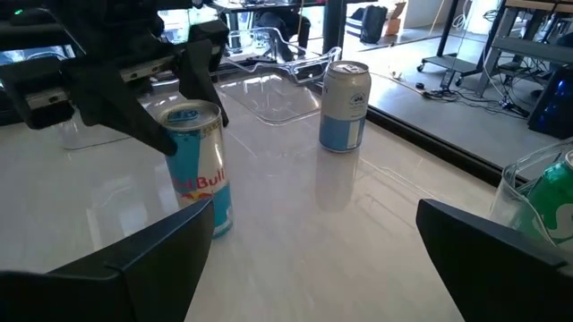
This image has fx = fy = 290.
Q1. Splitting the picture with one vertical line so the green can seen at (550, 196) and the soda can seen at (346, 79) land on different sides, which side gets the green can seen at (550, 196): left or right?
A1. right

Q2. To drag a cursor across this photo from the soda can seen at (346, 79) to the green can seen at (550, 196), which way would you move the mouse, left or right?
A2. right

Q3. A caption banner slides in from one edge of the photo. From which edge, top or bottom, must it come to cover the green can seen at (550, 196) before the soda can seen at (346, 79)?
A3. bottom

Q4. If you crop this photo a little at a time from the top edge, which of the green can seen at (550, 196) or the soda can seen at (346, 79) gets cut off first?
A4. the soda can

